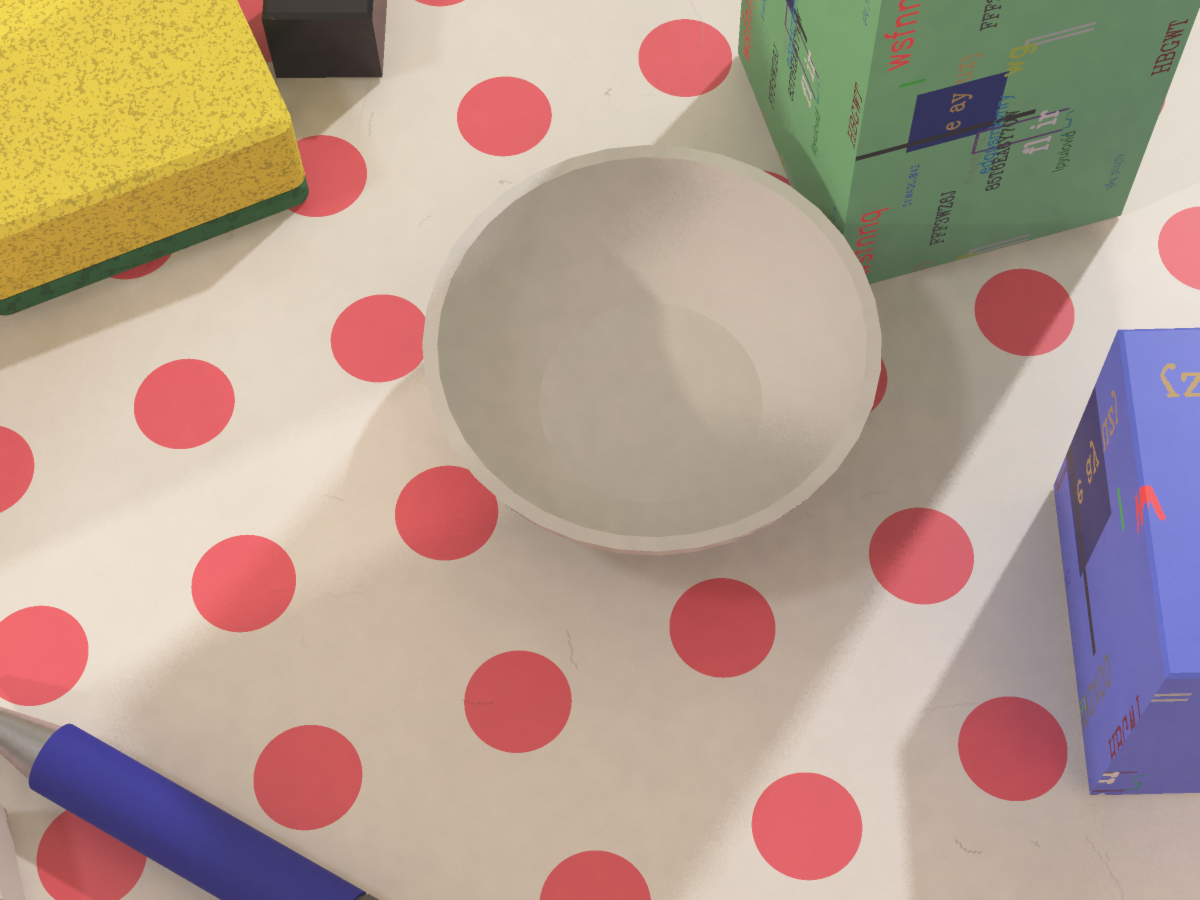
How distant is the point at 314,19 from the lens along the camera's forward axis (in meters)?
0.493

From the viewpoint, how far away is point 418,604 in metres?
0.459

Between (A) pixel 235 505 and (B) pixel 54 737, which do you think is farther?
(A) pixel 235 505

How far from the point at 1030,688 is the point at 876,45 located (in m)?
0.135

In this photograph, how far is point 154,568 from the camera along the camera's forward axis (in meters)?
0.463

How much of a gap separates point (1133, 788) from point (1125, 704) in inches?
1.42

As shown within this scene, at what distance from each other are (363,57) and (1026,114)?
15.4 centimetres

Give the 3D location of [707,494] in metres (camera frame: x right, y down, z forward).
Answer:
(0.022, 0.009, 0.463)

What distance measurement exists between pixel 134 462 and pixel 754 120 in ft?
0.522

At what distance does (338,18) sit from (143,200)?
6.1 centimetres

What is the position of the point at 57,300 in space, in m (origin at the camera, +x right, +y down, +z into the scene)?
(-0.120, -0.033, 0.491)

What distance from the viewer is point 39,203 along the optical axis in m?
0.464

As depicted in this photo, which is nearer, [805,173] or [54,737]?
[54,737]

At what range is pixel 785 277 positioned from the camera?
18.57 inches

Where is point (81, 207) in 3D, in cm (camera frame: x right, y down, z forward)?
(-10.8, -5.1, 46.6)

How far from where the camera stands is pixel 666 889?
43.3 cm

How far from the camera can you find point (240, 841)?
0.424 m

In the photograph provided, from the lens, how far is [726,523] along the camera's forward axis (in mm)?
447

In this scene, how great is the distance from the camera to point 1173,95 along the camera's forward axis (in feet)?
1.672

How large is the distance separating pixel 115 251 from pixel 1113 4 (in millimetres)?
216

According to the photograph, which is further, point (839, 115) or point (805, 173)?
point (805, 173)
